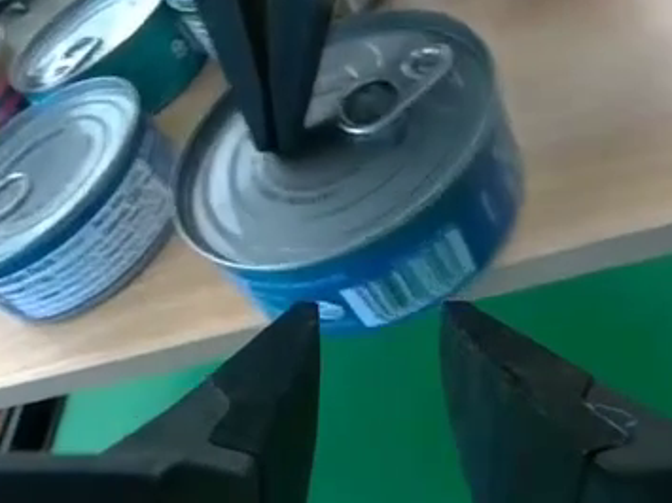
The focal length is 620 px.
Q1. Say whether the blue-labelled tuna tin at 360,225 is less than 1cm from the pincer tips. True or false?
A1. false

